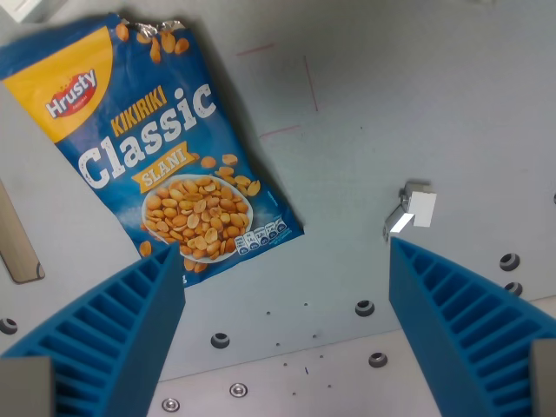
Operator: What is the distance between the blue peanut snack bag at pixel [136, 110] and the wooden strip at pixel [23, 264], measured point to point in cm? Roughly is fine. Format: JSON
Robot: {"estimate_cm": 20}
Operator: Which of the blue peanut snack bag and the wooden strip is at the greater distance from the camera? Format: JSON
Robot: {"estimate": "wooden strip"}
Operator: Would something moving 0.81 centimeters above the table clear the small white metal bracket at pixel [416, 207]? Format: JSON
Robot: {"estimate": false}
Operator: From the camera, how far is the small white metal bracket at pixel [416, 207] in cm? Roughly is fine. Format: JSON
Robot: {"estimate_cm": 42}
